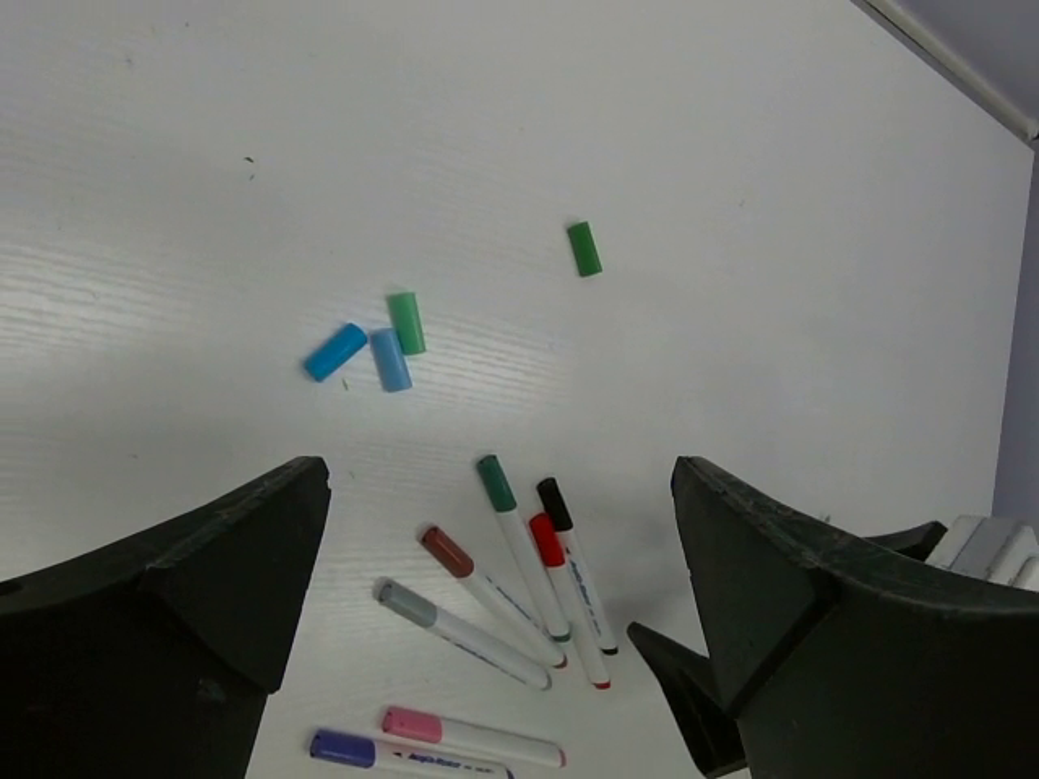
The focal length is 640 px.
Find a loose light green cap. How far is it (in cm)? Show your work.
Location: (406, 322)
Edges: (399, 292), (413, 353)
Apparent size = √((413 − 399)² + (353 − 292)²) = 63 px
Real size ≈ 3.1 cm
Depth = focal length × real size ÷ apparent size = 640 × 3.1 ÷ 63 = 31.5 cm
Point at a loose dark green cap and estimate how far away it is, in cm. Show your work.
Location: (585, 249)
Edges: (576, 222), (592, 275)
Apparent size = √((592 − 576)² + (275 − 222)²) = 55 px
Real size ≈ 3.1 cm
Depth = focal length × real size ÷ apparent size = 640 × 3.1 ÷ 55 = 36.1 cm
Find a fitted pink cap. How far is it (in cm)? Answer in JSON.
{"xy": [413, 724], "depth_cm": 32.3}
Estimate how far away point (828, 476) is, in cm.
51.3
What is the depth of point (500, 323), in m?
0.345
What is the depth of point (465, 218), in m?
0.330
